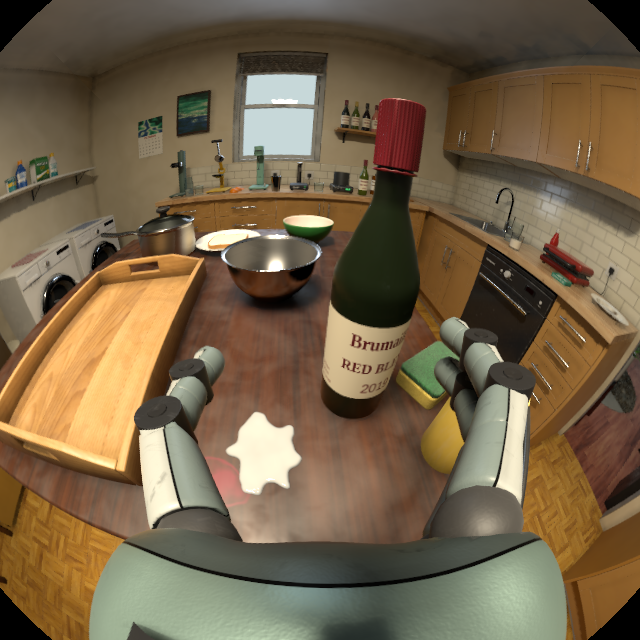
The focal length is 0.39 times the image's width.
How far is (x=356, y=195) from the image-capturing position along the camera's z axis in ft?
5.87

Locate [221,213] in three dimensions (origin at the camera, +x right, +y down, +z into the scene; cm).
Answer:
(-77.6, -83.9, 175.6)

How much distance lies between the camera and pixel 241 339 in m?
0.37

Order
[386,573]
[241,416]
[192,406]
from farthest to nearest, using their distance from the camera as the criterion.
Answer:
[241,416] → [192,406] → [386,573]

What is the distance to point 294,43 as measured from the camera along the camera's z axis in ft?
4.24

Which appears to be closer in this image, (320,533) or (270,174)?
(320,533)

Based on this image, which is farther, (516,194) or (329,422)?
(516,194)

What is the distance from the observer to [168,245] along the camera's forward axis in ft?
1.81

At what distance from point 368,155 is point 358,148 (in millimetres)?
123

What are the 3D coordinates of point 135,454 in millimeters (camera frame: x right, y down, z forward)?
(-177, 129, 171)

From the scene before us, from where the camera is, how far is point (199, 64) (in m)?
1.28

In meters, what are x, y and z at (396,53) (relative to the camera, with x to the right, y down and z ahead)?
(0.748, -2.608, 1.372)

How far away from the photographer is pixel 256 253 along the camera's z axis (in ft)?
1.64

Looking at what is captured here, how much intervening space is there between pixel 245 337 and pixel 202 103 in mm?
2556

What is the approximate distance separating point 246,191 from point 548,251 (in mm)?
2068

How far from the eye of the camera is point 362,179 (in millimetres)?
1745

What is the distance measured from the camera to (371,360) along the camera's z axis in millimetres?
209

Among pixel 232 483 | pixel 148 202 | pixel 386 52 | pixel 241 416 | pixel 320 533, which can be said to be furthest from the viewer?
pixel 148 202

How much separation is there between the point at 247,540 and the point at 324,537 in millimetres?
68

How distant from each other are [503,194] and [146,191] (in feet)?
11.42

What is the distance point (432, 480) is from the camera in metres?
0.21

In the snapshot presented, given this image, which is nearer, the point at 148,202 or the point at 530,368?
the point at 530,368

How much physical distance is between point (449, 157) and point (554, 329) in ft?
7.28
